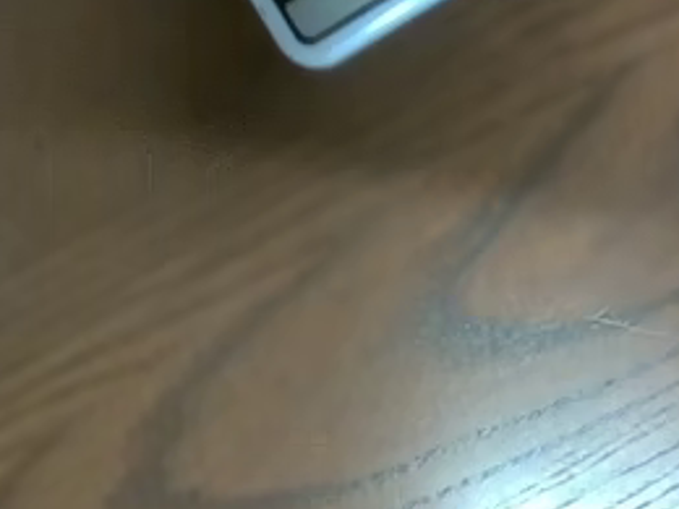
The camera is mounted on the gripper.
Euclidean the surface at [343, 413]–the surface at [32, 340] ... 10.7 centimetres.
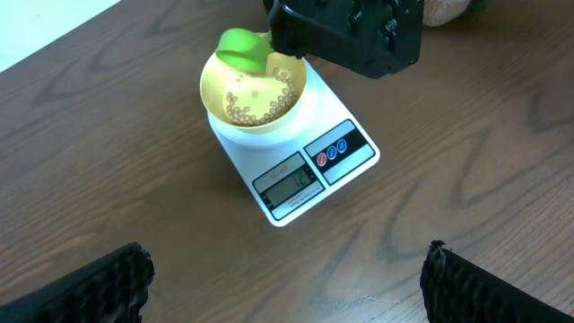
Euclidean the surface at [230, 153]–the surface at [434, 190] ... 24.3 centimetres.
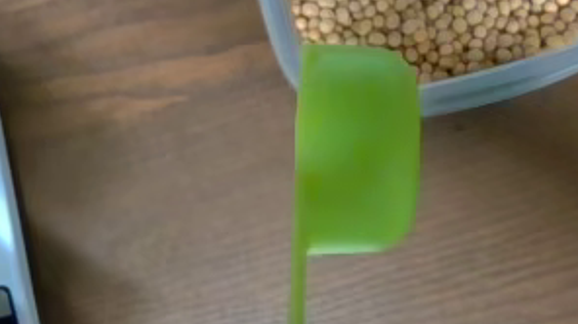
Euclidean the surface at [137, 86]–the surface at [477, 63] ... 17.8 centimetres.
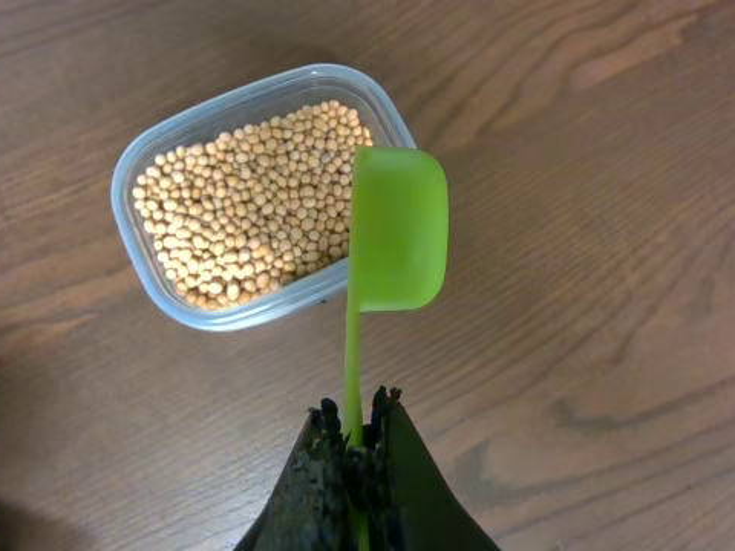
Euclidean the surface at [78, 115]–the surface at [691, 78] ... 44.2 centimetres.
